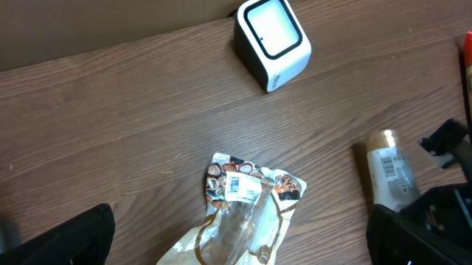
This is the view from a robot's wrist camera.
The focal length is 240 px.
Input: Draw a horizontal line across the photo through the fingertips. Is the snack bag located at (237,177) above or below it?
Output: The snack bag located at (237,177) appears above the fingertips in the photo.
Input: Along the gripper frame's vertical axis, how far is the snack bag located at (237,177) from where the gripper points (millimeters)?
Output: Shift 130 mm down.
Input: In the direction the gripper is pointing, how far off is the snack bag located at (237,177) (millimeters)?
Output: Approximately 201 mm.
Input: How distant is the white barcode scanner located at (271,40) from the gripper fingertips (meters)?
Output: Something like 0.310 m.
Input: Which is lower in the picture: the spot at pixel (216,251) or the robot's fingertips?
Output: In the picture, the spot at pixel (216,251) appears lower than the robot's fingertips.
